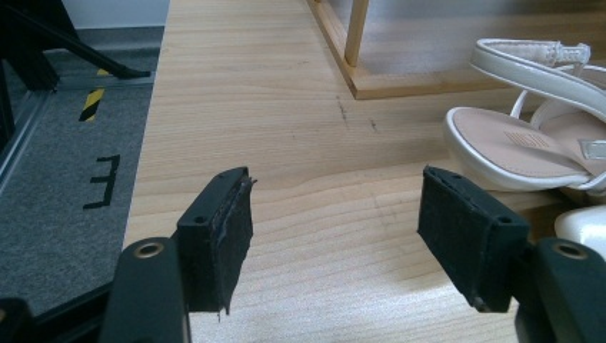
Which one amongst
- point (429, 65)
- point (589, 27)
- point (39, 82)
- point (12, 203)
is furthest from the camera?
point (39, 82)

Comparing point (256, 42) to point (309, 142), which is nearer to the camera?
point (309, 142)

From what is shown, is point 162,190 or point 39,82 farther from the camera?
point 39,82

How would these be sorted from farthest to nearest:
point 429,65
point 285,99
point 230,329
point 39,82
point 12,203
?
point 39,82 > point 12,203 > point 429,65 > point 285,99 > point 230,329

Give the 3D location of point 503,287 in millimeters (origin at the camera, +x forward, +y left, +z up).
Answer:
(74, -48, -28)

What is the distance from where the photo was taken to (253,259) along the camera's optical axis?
0.545 feet

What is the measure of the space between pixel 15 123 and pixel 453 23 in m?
1.36

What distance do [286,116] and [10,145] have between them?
3.978 ft

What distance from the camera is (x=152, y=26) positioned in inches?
53.61

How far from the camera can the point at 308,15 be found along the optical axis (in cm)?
35.1

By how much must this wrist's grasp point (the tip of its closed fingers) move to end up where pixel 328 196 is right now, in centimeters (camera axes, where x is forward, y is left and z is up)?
(8.1, -0.6, -0.8)

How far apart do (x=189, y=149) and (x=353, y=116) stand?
0.412 feet

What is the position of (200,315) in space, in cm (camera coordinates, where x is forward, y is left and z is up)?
(14.7, 4.9, -6.8)

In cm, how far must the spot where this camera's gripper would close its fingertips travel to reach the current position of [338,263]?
6.8

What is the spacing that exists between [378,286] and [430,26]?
30.5cm

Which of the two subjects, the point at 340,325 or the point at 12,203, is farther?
the point at 12,203

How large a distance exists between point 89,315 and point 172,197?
0.433ft

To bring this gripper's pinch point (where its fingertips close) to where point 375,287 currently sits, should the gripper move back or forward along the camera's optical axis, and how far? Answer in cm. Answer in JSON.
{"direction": "forward", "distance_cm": 4.6}

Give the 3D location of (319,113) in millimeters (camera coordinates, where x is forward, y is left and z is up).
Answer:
(246, -13, 46)

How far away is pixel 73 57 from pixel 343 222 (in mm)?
1613

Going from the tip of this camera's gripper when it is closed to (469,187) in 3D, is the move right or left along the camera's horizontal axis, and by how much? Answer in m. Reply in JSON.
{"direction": "right", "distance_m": 0.038}

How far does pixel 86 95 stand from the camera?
1.18m

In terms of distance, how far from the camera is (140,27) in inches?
54.40

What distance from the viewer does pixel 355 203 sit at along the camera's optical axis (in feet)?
0.63

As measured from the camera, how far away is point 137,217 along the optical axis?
17.9cm

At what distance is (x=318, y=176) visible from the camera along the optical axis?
8.06 inches

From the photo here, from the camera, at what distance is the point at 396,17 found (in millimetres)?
352
